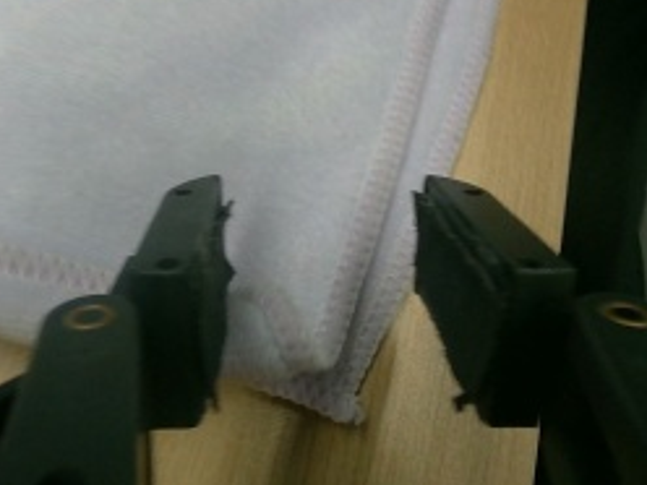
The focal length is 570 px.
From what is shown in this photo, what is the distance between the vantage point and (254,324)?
117 millimetres

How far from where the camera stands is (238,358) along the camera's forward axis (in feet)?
0.375

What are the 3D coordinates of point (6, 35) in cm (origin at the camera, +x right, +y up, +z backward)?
(-7.6, 5.0, -12.8)

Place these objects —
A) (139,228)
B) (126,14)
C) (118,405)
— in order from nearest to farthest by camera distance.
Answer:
(118,405)
(139,228)
(126,14)

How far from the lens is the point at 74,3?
0.441ft

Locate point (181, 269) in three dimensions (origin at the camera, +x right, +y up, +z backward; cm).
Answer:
(-1.8, -0.4, -7.2)

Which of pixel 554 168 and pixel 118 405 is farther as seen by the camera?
pixel 554 168

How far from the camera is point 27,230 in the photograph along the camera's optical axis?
0.114 meters

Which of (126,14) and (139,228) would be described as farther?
(126,14)

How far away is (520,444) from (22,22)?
0.149 m

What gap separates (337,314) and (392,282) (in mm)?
16

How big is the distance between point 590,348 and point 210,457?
74 mm

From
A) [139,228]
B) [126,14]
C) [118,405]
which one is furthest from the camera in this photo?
[126,14]

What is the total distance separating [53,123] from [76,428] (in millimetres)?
92

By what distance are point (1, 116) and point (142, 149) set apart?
33 mm

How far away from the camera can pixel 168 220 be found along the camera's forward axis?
0.085 metres

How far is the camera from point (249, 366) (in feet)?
0.375

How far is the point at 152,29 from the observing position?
0.136 meters

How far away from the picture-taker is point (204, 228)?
0.083 meters

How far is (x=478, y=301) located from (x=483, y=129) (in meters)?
0.078

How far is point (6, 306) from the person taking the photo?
10.8cm

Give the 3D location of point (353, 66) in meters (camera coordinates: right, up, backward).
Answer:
(0.007, 0.045, -0.143)
